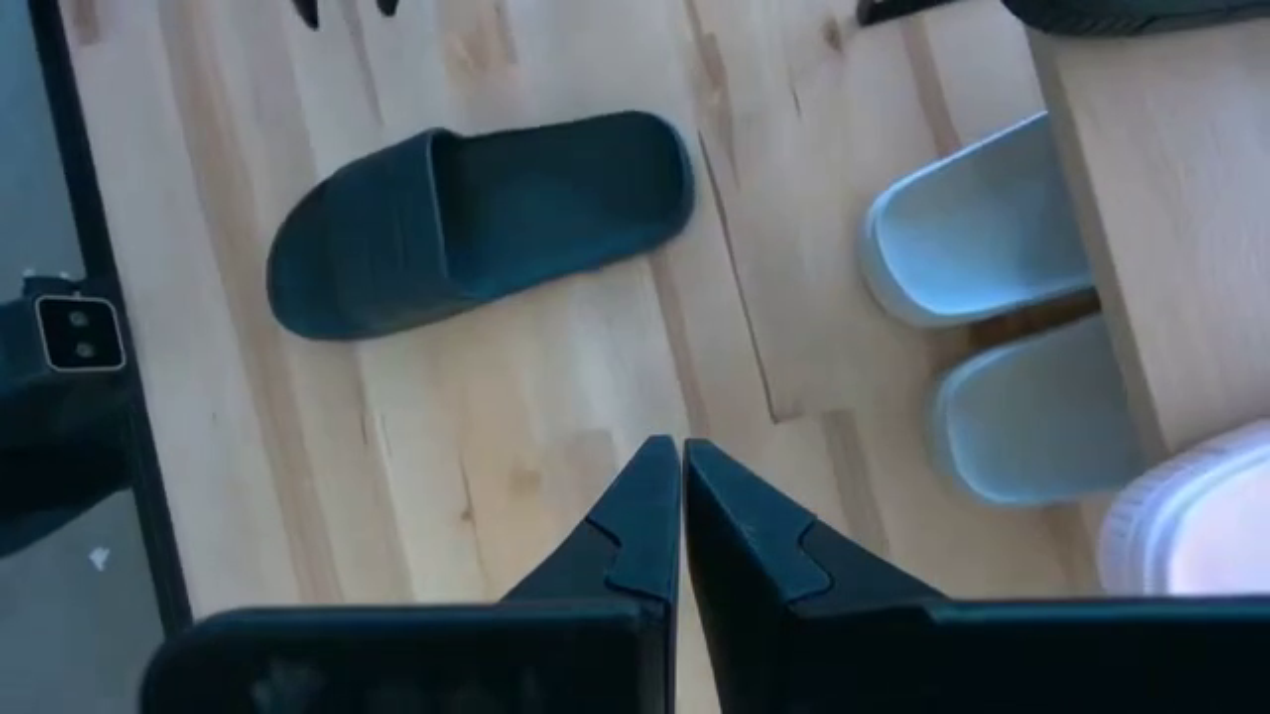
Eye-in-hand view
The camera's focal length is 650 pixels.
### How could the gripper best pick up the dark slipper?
Pinch the edge of its strap at the open side and lift gently, since it looks soft and flexible.

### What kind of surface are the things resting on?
They are on a light wooden surface with visible grain and a few knots.

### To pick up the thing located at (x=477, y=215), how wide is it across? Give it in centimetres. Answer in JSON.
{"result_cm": 8.9}

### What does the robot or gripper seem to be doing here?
It seems to be tidying footwear, perhaps about to pick up the dark slipper and put it away.

